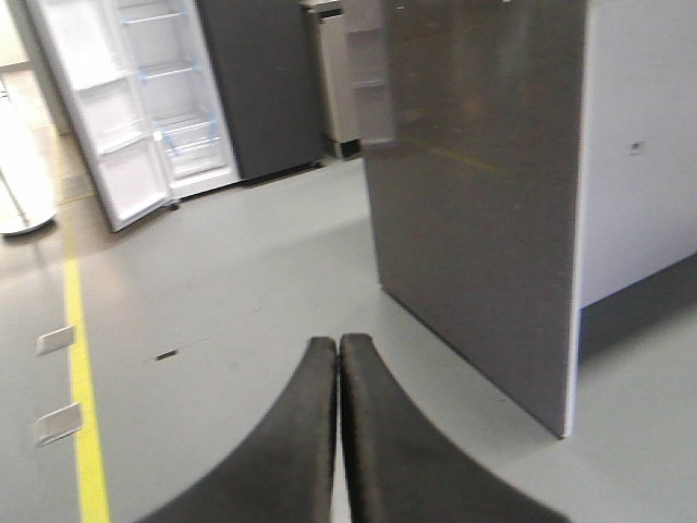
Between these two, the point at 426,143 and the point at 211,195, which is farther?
the point at 211,195

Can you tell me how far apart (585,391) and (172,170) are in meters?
2.13

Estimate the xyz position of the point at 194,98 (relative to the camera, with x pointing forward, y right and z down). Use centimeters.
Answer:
(302.9, -78.0, -78.4)

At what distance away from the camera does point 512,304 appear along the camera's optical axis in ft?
3.89

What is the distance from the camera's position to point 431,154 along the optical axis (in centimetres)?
126.8

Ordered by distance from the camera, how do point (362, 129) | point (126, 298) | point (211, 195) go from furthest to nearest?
point (211, 195) → point (126, 298) → point (362, 129)

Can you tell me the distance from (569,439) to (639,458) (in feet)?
0.44

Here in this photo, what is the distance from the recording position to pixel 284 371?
1.50 meters

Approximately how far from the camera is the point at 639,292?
1562 millimetres

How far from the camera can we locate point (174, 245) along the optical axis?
232.0 centimetres

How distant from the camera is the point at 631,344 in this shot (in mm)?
1387

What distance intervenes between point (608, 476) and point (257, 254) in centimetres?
142.0

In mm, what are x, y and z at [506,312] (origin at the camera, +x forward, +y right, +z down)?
(1213, 385, 163)

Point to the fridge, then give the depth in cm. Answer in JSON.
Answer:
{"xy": [180, 104], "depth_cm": 301.5}

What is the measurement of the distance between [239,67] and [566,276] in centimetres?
201.1

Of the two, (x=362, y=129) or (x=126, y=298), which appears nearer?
(x=362, y=129)

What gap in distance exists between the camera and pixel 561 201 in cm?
96.1

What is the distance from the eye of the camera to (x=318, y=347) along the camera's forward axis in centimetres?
12.1
